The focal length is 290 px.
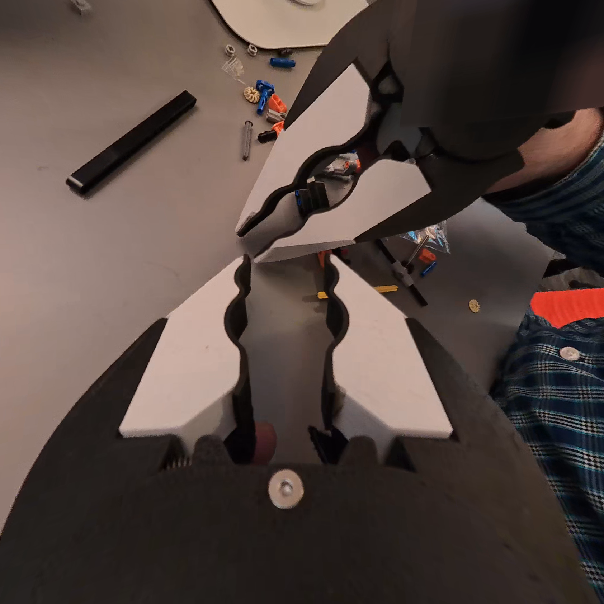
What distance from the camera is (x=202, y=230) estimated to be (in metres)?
0.174

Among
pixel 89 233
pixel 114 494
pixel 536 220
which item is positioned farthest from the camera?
pixel 536 220

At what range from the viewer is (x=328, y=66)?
4.90 inches

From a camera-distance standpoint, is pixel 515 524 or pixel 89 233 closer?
pixel 515 524

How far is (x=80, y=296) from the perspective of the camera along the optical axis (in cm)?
13.5

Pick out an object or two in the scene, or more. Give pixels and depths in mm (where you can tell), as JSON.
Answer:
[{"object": "grey tabletop", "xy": [55, 279], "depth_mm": 132}, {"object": "crinkled clear bag", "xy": [424, 238]}, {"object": "yellow axle", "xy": [386, 288]}, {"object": "black axle", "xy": [405, 275], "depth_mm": 242}, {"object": "white board", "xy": [278, 11], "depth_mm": 253}, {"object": "long black bar", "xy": [131, 141], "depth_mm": 157}]

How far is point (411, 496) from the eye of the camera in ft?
0.167

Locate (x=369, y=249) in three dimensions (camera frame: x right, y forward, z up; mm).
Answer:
(55, 241, 45)

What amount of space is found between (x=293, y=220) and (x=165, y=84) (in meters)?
0.124

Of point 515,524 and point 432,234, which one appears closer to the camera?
point 515,524

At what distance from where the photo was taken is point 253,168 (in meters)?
0.204

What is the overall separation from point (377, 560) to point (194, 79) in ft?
0.866

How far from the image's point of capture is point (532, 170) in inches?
6.94

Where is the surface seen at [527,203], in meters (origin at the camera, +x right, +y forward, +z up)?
(0.155, 0.206, 0.069)

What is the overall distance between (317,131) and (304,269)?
91 millimetres

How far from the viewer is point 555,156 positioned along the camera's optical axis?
16.9 cm

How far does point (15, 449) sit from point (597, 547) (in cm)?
29.7

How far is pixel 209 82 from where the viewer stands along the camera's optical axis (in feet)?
0.662
